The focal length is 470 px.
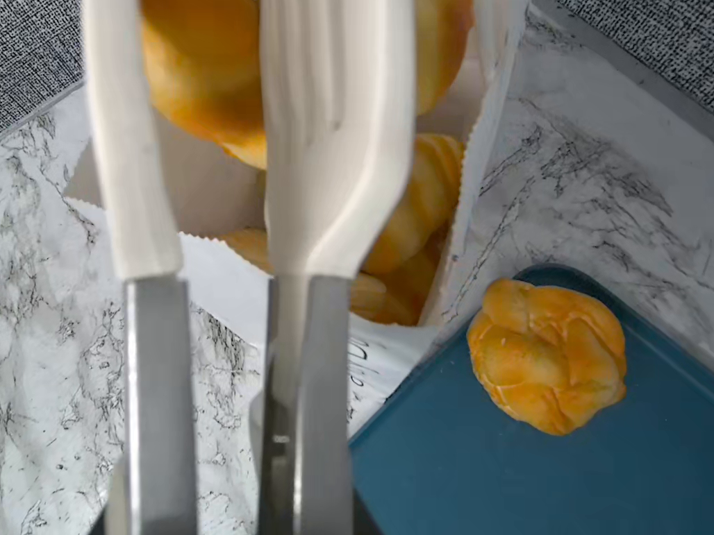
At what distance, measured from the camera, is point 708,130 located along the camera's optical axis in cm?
43.5

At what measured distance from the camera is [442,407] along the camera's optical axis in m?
0.37

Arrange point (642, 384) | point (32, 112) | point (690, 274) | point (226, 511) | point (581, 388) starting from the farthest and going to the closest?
point (32, 112) > point (690, 274) > point (642, 384) > point (226, 511) > point (581, 388)

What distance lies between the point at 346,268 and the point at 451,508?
32.2 cm

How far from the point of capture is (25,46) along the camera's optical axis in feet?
1.47

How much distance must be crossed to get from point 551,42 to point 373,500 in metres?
0.39

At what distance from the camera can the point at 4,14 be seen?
1.335 feet

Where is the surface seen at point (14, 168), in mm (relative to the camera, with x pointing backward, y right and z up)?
(-432, -374, 99)

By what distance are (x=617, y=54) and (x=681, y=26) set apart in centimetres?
4.3

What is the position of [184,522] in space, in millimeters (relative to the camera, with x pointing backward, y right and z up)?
(-54, -20, -28)

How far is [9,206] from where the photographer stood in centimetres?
41.9

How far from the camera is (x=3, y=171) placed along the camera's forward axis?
16.94 inches

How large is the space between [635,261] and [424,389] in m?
0.18

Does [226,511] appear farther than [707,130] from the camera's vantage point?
No

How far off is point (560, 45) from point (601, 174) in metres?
0.12

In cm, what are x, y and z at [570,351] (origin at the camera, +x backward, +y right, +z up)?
(-33.2, 12.2, -4.4)

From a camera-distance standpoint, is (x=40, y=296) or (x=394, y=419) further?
(x=40, y=296)

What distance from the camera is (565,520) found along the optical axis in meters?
0.35

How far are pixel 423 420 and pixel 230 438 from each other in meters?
0.14

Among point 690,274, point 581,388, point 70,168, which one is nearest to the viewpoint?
point 581,388

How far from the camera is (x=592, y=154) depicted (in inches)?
16.80

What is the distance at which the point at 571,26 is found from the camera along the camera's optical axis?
47.1 cm
